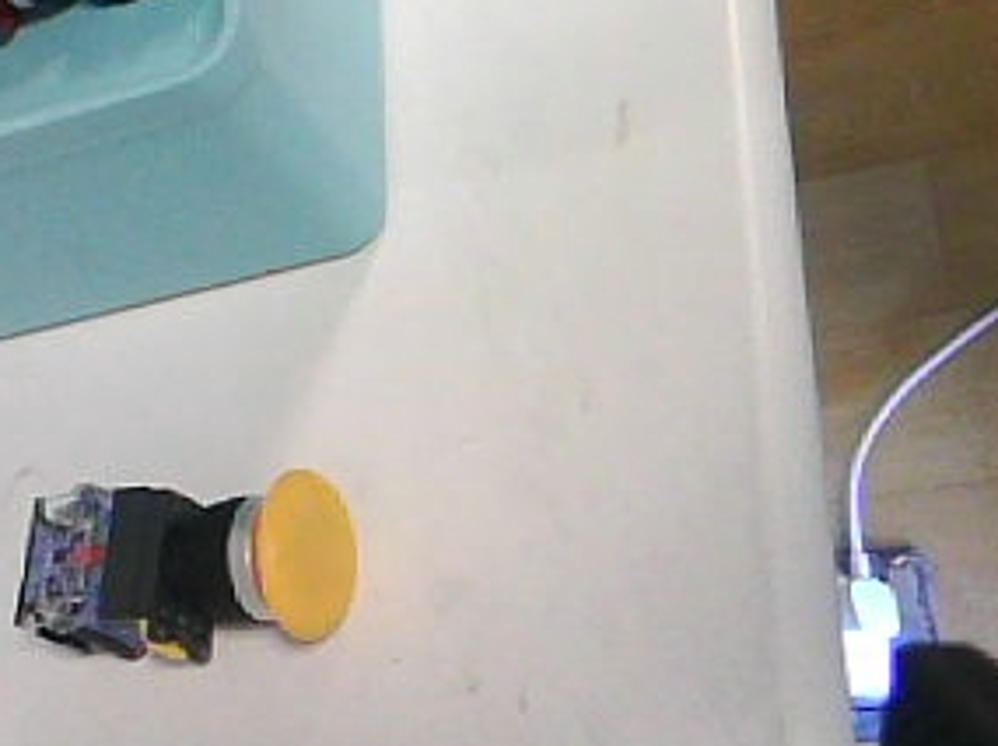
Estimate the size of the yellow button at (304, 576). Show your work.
Physical size ≈ 3.8 cm
Endpoints: (304, 471), (304, 639)
Apparent size = 639 - 471 = 168 px
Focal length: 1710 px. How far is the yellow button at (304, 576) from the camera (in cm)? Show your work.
Distance from the camera = focal length · physical size / apparent size = 1710 · 3.8 / 168 = 38.7 cm
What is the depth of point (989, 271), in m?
1.24
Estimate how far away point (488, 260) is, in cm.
43.7
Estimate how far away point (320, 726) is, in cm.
39.8
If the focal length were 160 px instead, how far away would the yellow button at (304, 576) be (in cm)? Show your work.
Distance from the camera = focal length · physical size / apparent size = 160 · 3.8 / 168 = 3.6 cm
